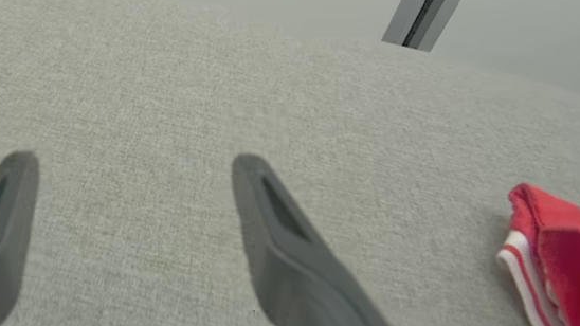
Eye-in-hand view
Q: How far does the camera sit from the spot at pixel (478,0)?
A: The spot at pixel (478,0) sits 743 millimetres from the camera.
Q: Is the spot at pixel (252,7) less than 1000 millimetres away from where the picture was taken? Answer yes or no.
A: yes
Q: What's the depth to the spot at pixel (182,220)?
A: The spot at pixel (182,220) sits 205 millimetres from the camera.
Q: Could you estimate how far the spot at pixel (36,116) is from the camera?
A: Measured from the camera, the spot at pixel (36,116) is 222 millimetres away.
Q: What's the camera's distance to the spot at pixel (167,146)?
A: The camera is separated from the spot at pixel (167,146) by 236 millimetres.
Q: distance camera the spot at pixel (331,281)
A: Relative to the camera, the spot at pixel (331,281) sits at a depth of 79 millimetres.
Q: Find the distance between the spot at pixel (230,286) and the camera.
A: The spot at pixel (230,286) has a depth from the camera of 189 millimetres.
